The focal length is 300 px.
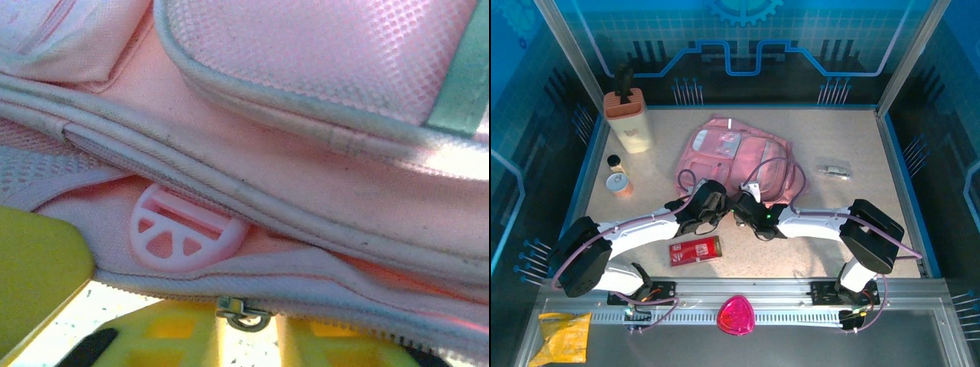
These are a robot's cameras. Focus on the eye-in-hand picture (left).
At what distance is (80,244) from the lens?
0.07 metres

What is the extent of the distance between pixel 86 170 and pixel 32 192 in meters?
0.01

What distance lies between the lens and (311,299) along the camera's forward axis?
0.07 metres

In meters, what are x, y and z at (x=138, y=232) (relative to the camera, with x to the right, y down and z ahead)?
(-0.028, 0.012, 0.077)

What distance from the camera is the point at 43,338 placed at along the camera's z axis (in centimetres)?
15.9

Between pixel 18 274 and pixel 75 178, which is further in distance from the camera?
pixel 75 178

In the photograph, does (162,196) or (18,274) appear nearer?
(18,274)

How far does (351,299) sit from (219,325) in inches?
1.27

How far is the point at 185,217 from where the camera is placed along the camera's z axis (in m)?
0.08

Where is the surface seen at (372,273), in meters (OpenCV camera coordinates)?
(0.031, 0.022, 0.073)

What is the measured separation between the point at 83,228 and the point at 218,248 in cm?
3.7

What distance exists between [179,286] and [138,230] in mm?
18

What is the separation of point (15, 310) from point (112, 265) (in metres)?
0.03

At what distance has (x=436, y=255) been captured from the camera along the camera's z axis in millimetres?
65

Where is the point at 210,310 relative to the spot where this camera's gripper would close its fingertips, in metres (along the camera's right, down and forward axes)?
(-0.010, -0.005, -0.021)

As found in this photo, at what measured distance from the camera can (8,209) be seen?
5.9 cm

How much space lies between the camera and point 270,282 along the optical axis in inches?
2.74

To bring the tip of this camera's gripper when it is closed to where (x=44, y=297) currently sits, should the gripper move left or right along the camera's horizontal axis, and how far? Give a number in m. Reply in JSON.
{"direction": "left", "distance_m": 0.039}

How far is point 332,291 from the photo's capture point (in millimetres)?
68

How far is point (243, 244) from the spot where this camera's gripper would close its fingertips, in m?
0.03

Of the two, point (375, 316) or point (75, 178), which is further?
point (75, 178)

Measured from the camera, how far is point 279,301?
0.07 metres

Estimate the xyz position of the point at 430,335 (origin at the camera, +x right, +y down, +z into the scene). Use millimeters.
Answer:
(38, 31, 61)
